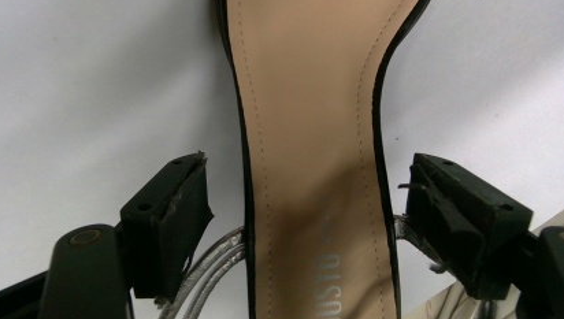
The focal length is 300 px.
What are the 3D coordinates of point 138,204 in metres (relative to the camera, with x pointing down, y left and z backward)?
(0.011, 0.034, -0.070)

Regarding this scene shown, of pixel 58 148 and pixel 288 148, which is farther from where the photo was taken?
pixel 58 148

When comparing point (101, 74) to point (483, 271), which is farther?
point (101, 74)

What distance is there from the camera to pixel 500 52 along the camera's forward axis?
13.1cm

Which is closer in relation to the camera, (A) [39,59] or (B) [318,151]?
(B) [318,151]

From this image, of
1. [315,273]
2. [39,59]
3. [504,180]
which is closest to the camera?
[315,273]

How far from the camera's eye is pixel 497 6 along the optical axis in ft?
0.413

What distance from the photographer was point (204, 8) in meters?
0.119

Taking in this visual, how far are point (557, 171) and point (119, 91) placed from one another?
0.689 ft

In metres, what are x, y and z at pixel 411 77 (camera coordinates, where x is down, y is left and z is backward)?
(-0.036, -0.057, -0.131)

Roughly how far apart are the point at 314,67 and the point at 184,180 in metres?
0.055

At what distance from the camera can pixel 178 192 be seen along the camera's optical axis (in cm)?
7.8

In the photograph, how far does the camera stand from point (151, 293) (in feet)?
0.233

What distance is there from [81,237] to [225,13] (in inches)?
3.20

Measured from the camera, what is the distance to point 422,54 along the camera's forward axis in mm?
128

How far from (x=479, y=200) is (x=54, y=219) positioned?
0.544 feet

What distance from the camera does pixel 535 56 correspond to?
0.434ft

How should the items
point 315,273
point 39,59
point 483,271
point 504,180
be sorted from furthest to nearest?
1. point 504,180
2. point 39,59
3. point 315,273
4. point 483,271

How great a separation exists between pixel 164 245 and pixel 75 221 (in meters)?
0.096

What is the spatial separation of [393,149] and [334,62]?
2.32 inches

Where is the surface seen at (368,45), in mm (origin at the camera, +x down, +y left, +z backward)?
(-39, -30, -100)

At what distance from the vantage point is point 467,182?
0.077 m

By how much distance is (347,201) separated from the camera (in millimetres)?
98
